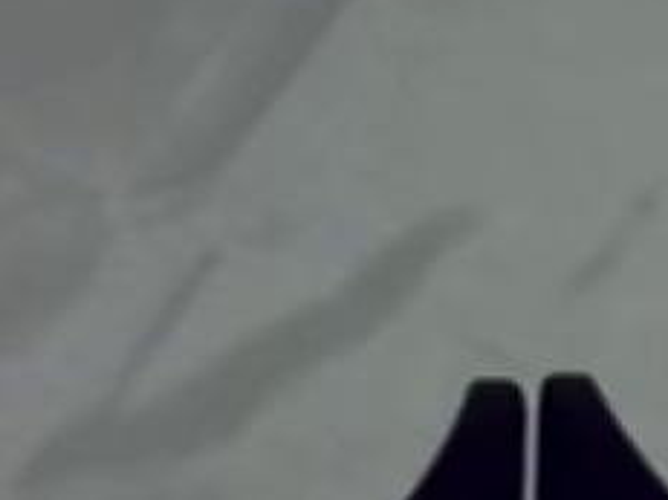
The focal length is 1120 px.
Input: So how far away from us is pixel (614, 345) in this picture in meters? A rough figure will do. Leave out the unit.
Output: 0.40
Input: So how far away from us is pixel (368, 134) in this picture in meters? A rough figure will do. Leave out the unit.
Output: 0.45
Input: So how far away from us is pixel (313, 238) in this picture in meters? A rough figure will do. Leave out the unit.
Output: 0.40
Input: So how far away from us is pixel (547, 128) in this picture in meters? A rough figure will do. Leave out the unit.
Output: 0.47
